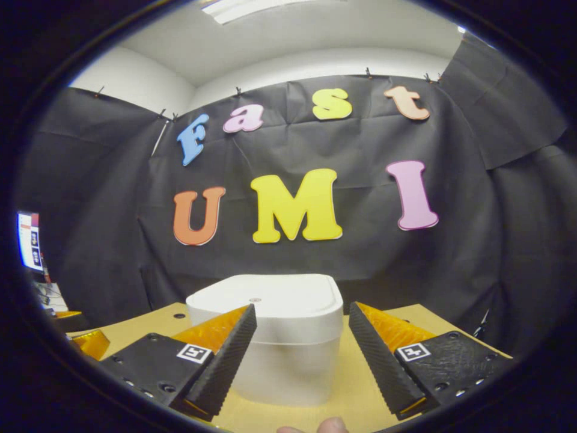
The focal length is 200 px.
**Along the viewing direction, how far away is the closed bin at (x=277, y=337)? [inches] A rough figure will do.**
Looks like 6 in.

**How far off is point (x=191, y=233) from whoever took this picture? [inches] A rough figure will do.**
Roughly 32 in from the viewpoint.

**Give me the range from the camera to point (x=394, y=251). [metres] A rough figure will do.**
About 0.59 m.

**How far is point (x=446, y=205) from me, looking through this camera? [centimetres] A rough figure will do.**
About 54 cm.

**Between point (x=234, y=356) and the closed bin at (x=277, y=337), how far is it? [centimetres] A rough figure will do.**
About 10 cm, straight-line.

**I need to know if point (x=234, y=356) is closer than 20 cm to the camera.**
Yes

